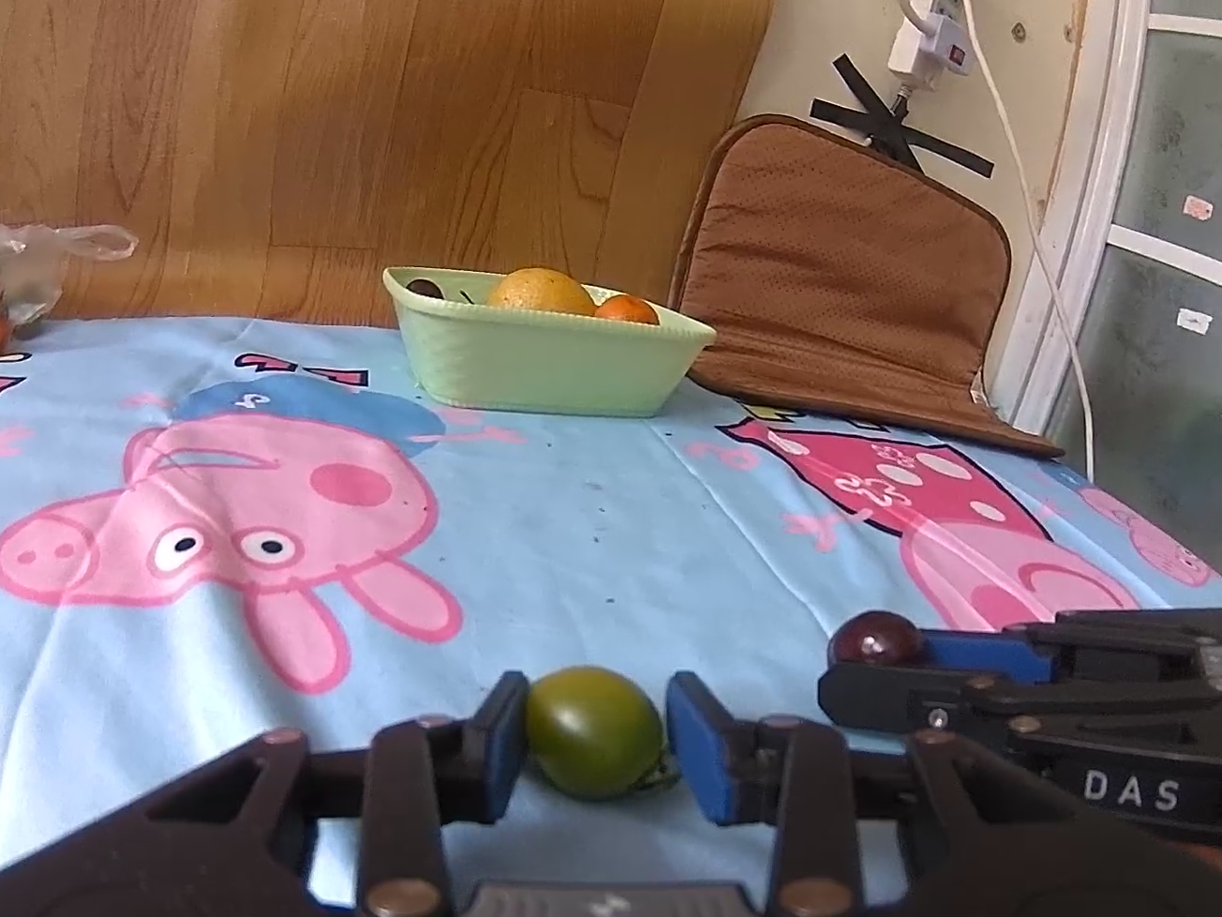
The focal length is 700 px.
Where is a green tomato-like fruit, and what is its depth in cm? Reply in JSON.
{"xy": [593, 731], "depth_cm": 13.7}
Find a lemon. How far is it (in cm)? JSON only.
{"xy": [531, 287], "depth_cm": 38.0}
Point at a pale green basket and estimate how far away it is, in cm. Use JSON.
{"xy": [499, 358], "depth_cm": 33.0}
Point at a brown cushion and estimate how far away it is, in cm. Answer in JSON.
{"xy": [849, 287], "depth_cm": 59.6}
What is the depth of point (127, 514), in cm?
19.6
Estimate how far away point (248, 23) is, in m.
0.36
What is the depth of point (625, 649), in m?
0.20
